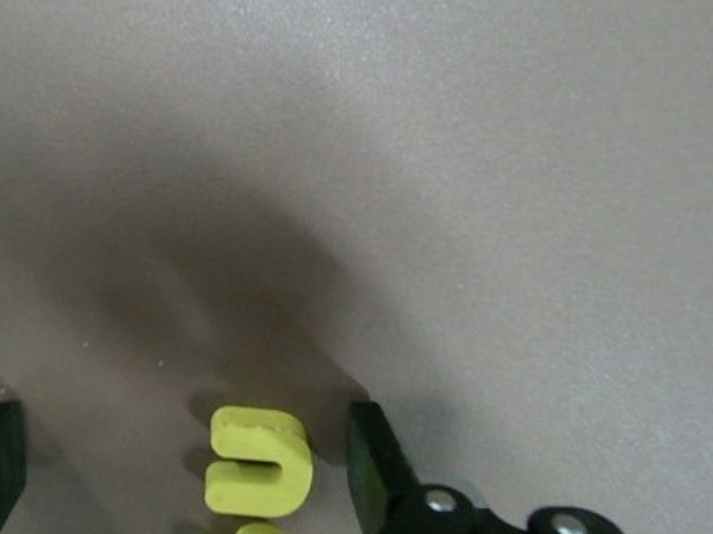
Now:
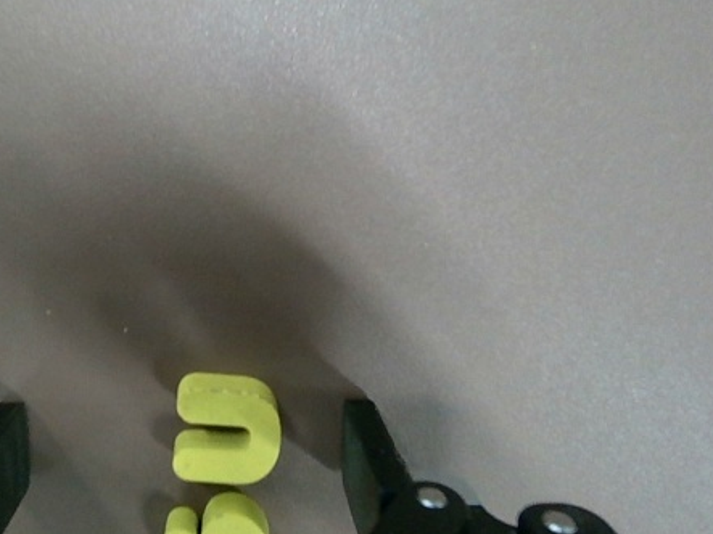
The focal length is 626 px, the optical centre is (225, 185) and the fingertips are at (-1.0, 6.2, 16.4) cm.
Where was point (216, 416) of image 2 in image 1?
[249, 451]
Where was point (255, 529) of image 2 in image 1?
out of view
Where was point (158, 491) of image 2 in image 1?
[187, 519]
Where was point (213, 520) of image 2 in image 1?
out of view
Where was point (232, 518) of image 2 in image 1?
out of view
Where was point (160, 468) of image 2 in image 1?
[189, 497]
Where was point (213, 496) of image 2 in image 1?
[241, 526]
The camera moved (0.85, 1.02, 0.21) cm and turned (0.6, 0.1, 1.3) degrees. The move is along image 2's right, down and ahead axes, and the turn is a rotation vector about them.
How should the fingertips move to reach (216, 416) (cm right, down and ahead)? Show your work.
Match in image 1: (249, 451)
Lens distortion: small
With the camera's turn undone = (249, 451) rotated by (-0.6, -0.1, -1.3) degrees = (254, 458)
Parallax in y = 458 - 416 = 42 px
Pixels from centre = 458 - 185 = 273 px
Depth = (focal length * move down - pixels from centre * move ahead) / parallax = (626 * 1.02 - 273 * 0.21) / 42 = (638.52 - 57.33) / 42 = 581.19 / 42 = 13.8 cm
Right of the camera = (x - centre x) * depth / focal length = (216 - 225) * 13.8 / 626 = -0.2 cm
Down from the camera = (y - centre y) * depth / focal length = (416 - 185) * 13.8 / 626 = 5.1 cm
From the fingertips = (right, down, depth) - fingertips = (-0.2, 5.1, 13.8) - (-1.0, 6.2, 16.4) = (0.8, -1.1, -2.6) cm
If I closed now, would that point be between the fingertips? maybe
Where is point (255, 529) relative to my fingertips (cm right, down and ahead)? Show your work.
Match in image 1: out of view, so can't triangulate
Estimated depth ~ 14.5 cm
Right of the camera = (x - centre x) * depth / focal length = (255 - 225) * 14.5 / 626 = 0.7 cm
Down from the camera = (y - centre y) * depth / focal length = (529 - 185) * 14.5 / 626 = 8.0 cm
From the fingertips = (right, down, depth) - fingertips = (0.7, 8.0, 14.5) - (-1.0, 6.2, 16.4) = (1.7, 1.8, -1.9) cm
If I closed now, would that point be between the fingertips? maybe
